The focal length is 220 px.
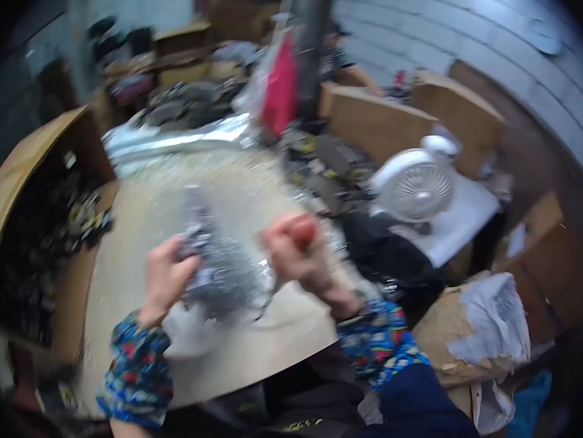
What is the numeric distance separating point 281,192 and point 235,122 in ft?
1.133

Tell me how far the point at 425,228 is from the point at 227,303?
1.907ft

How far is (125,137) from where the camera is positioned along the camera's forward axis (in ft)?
2.418

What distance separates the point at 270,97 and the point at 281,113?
60 millimetres

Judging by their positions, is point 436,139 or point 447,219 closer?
point 436,139

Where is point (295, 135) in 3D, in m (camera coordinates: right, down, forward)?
(0.009, -0.226, 0.581)

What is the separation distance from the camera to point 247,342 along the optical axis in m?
0.391

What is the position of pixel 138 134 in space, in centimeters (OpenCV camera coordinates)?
(-65.5, -36.5, 74.5)

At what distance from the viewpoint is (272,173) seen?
694 millimetres

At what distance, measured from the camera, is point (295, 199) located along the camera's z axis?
61.6cm

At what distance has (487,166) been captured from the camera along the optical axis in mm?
813

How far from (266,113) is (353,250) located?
0.478m

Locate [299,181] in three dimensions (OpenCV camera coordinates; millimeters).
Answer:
(23, -110, 655)

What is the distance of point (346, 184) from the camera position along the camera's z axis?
0.555 meters

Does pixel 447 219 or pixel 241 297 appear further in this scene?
pixel 447 219

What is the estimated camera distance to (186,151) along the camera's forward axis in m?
0.690

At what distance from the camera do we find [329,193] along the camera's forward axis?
1.865 feet

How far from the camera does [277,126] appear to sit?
2.188 ft

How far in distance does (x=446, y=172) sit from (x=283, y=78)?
51.2 centimetres

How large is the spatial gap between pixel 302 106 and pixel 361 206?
1.090 ft
